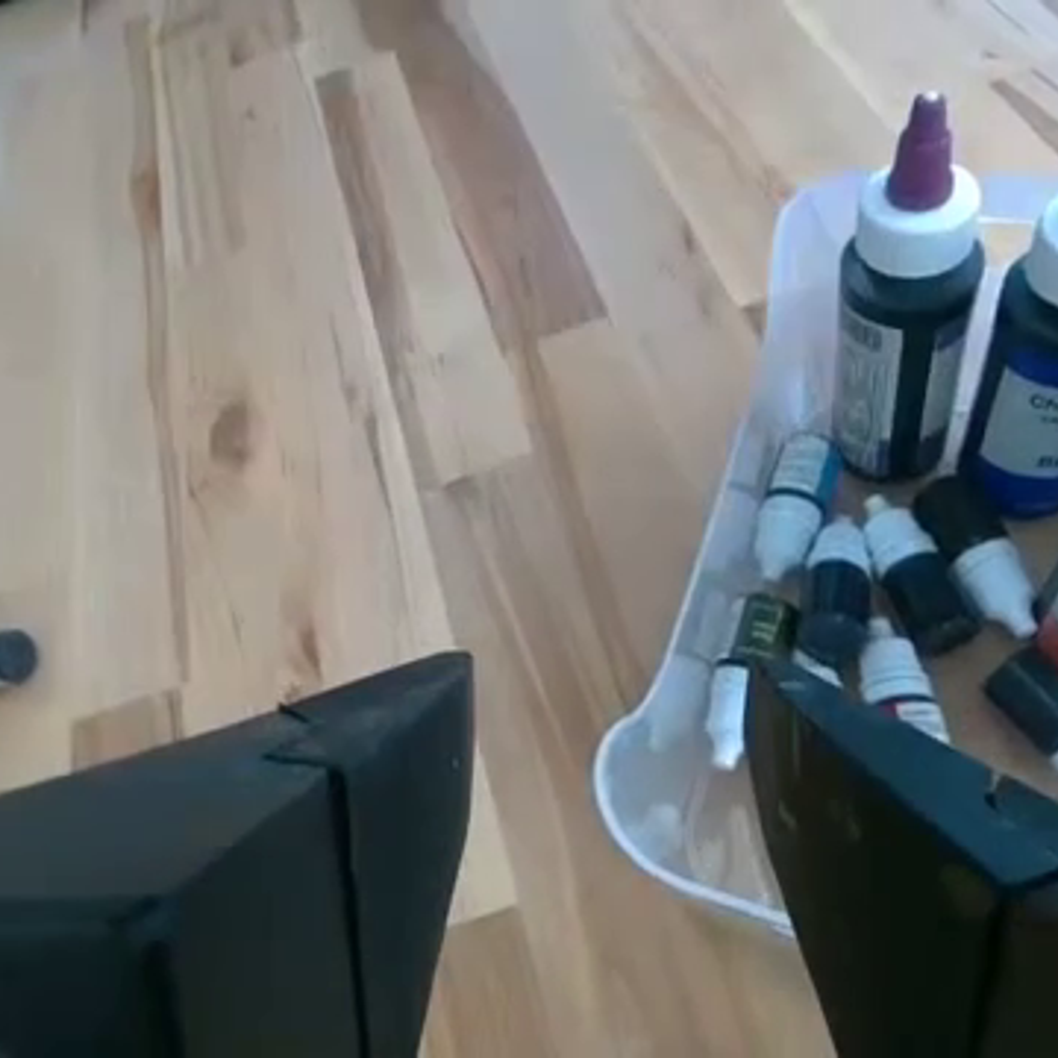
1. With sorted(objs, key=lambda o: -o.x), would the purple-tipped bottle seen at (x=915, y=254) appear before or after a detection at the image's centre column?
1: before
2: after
1: before
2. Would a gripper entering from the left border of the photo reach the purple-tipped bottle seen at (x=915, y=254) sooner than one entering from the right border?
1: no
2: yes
1: no
